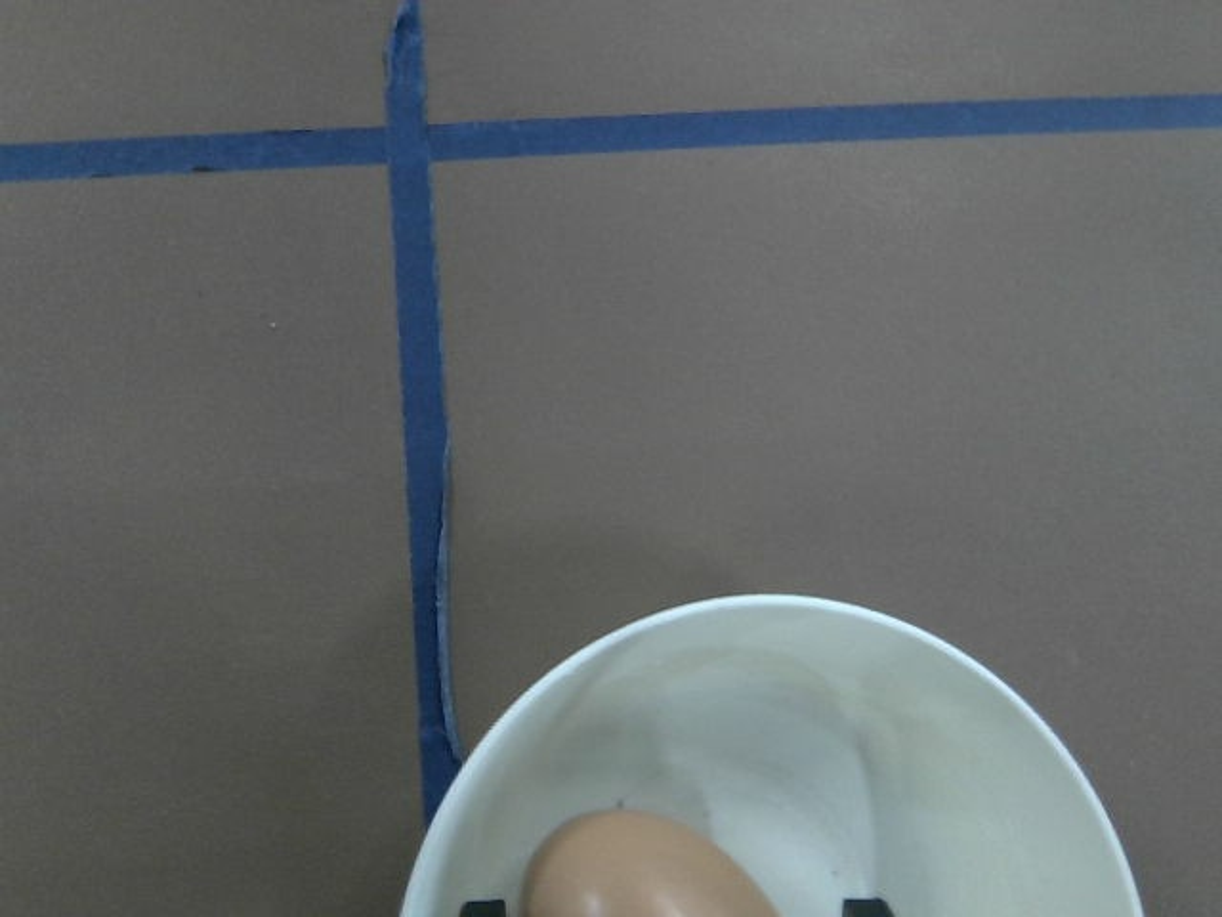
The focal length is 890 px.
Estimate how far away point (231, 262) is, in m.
0.203
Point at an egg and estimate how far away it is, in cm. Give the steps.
Pixel: (638, 872)
Edges: (531, 863), (736, 863)
Apparent size = 736 - 531 = 205 px
True size ~ 4.0 cm
Depth = focal length * true size / apparent size = 890 * 4.0 / 205 = 17.4 cm
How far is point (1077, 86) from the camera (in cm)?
23.3
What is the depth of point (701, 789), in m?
0.185
